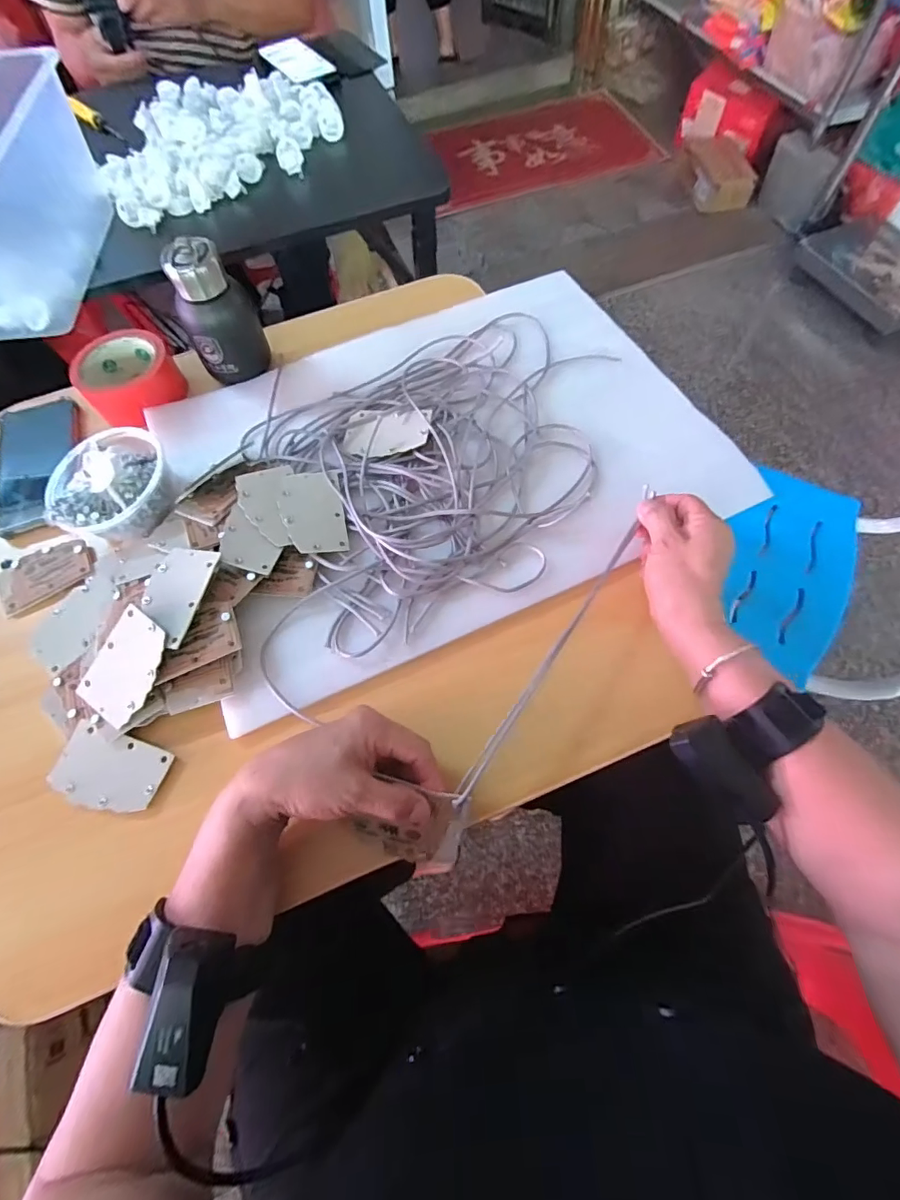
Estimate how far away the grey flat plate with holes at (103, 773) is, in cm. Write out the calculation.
Endpoints: (61, 753), (157, 793)
True size ≈ 8.1 cm
Apparent size = √((157 − 61)² + (793 − 753)²) = 104 px
Focal length ≈ 500 px
Distance from the camera = focal length × true size ÷ apparent size = 500 × 8.1 ÷ 104 = 38.9 cm
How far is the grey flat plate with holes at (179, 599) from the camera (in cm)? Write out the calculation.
Endpoints: (212, 551), (166, 649)
True size ≈ 8.9 cm
Apparent size = √((212 − 166)² + (649 − 551)²) = 108 px
Distance from the camera = focal length × true size ÷ apparent size = 500 × 8.9 ÷ 108 = 41.2 cm
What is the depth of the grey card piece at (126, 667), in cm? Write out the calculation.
Endpoints: (154, 622), (98, 716)
True size ≈ 8.7 cm
Apparent size = √((154 − 98)² + (716 − 622)²) = 109 px
Distance from the camera = focal length × true size ÷ apparent size = 500 × 8.7 ÷ 109 = 39.9 cm
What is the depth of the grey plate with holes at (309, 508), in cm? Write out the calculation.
Endpoints: (313, 472), (313, 555)
True size ≈ 7.5 cm
Apparent size = 555 − 472 = 83 px
Distance from the camera = focal length × true size ÷ apparent size = 500 × 7.5 ÷ 83 = 45.2 cm
